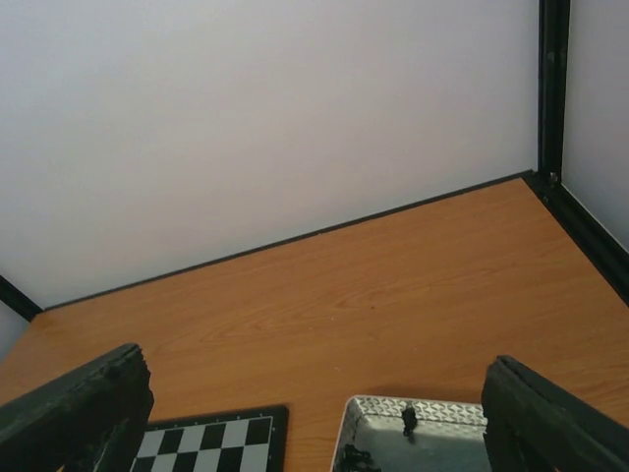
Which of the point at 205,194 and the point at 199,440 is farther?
the point at 205,194

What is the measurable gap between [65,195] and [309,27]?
0.576 m

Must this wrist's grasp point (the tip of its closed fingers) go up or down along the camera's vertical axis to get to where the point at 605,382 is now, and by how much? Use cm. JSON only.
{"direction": "down", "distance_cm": 12.0}

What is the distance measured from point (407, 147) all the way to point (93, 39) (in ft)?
1.761

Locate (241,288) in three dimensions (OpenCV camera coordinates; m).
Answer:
(-0.135, 0.101, 0.714)

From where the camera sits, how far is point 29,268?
0.892 meters

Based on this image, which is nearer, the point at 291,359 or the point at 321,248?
the point at 291,359

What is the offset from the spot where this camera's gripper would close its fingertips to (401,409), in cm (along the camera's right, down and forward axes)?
(9.5, 16.0, 32.5)

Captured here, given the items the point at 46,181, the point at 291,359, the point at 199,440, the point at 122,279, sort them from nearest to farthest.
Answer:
the point at 199,440 → the point at 291,359 → the point at 46,181 → the point at 122,279

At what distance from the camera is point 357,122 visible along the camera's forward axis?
0.663m

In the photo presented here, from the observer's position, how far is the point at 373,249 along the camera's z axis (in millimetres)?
669

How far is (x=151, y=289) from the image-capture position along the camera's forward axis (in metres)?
0.817

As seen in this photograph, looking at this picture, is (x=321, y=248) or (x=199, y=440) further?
(x=321, y=248)

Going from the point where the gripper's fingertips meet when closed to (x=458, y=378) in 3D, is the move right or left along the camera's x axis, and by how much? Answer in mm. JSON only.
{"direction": "right", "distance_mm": 168}

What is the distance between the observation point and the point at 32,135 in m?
0.682

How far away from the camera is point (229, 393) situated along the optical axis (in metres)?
0.542

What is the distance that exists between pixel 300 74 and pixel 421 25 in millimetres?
195

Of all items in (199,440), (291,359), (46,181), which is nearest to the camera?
(199,440)

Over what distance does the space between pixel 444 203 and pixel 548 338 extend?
12.26 inches

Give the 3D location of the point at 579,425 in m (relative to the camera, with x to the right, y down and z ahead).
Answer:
(0.042, 0.030, 0.060)

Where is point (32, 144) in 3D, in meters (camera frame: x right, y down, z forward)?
(-0.512, -0.164, 0.693)

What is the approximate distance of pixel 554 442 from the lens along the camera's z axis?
6.6 cm

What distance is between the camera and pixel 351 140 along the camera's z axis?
0.685 metres

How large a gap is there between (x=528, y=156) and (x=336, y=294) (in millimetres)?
437

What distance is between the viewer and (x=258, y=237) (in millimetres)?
826

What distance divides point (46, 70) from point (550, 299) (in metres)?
0.819

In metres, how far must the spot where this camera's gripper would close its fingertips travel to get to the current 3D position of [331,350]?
0.463
